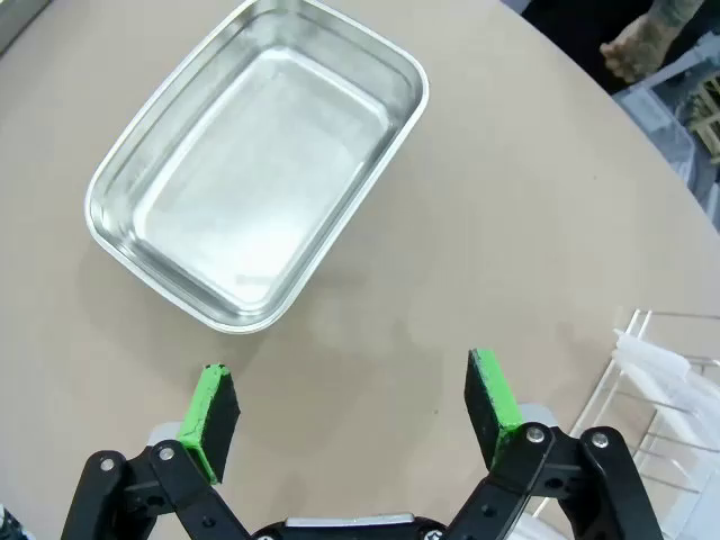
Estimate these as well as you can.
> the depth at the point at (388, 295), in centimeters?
25.9cm from the camera.
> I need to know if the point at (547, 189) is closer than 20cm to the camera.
No
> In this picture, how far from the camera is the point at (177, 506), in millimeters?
The camera is 72mm from the point at (177, 506).
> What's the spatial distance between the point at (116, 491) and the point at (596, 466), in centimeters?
About 11.3cm apart.
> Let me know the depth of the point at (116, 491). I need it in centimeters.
I'd estimate 7.5cm.
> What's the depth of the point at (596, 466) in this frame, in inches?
That's 3.1in.
